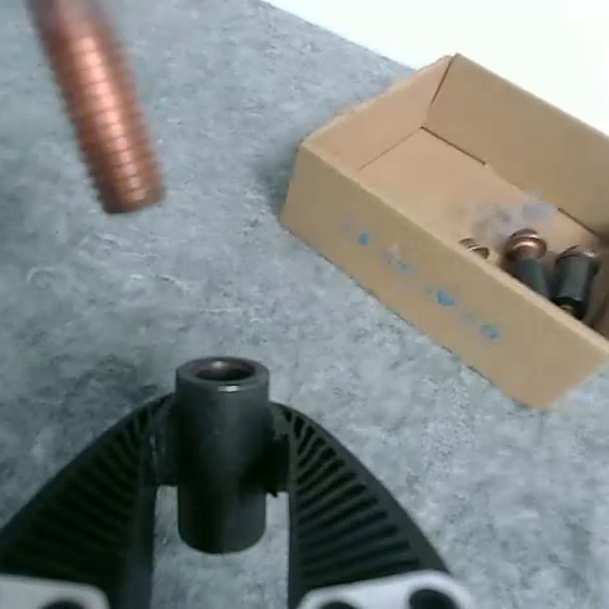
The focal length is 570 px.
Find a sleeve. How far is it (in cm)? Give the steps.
Position in the image: (220, 449)
Endpoints: (208, 357), (229, 552)
Size in the image = sqrt((229 - 208)^2 + (552 - 357)^2) = 196 px
Real size ≈ 4.0 cm
Distance = focal length * real size / size in the image = 570 * 4.0 / 196 = 11.6 cm
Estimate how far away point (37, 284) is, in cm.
24.2
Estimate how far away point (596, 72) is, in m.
0.38
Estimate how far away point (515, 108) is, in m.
0.33
